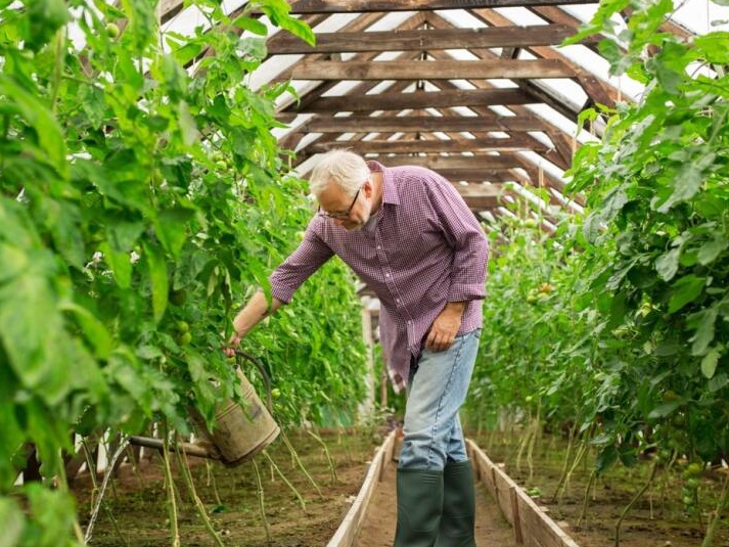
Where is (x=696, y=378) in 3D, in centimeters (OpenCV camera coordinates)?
(82, 26, 229)

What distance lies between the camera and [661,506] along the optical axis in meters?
4.37

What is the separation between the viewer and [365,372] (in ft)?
31.6

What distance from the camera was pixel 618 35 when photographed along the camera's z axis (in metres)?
2.07

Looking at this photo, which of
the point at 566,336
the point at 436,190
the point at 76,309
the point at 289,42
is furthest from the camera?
the point at 289,42

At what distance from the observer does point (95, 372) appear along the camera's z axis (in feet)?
3.62

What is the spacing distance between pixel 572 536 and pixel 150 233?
249 centimetres

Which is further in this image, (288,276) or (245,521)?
(245,521)

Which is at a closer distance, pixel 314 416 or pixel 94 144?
pixel 94 144

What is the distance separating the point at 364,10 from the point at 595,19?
496 centimetres

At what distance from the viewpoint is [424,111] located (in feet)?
37.8

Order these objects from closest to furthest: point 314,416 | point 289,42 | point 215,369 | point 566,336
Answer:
point 215,369, point 566,336, point 314,416, point 289,42

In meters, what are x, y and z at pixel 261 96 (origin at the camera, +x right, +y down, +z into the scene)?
(-0.25, -0.43, 2.23)

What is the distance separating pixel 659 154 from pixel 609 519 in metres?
2.27

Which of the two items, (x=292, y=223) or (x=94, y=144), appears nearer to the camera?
(x=94, y=144)

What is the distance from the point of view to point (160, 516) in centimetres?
434

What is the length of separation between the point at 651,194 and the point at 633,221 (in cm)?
12

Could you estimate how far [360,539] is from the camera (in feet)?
14.3

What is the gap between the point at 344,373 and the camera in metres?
7.24

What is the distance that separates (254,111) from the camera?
227cm

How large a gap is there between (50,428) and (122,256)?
1.14 ft

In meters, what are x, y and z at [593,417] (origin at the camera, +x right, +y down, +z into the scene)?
(0.71, 0.45, 2.86)

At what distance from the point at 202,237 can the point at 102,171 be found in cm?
81
